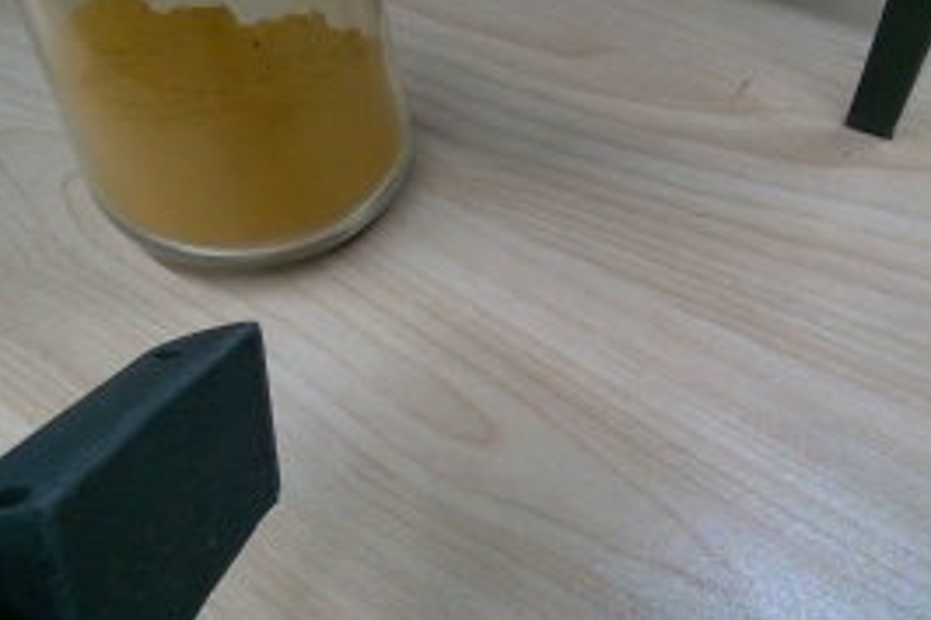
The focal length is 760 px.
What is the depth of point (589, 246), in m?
0.14
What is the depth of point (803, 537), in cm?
10.9
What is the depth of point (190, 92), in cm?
11.1
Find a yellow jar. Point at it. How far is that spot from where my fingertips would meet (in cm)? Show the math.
Where the fingertips would meet: at (630, 352), depth ~ 11.2 cm
Yellow jar: at (229, 68), depth ~ 11.0 cm
Ahead = object depth - fingertip depth = 11.0 - 11.2 = -0.2 cm
Right of the fingertips ~ -5.9 cm
Down from the fingertips ~ -4.2 cm
Straight-line distance = sqrt(ahead**2 + right**2 + down**2) = sqrt((-0.2)**2 + (-5.9)**2 + (-4.2)**2) = 7.2 cm
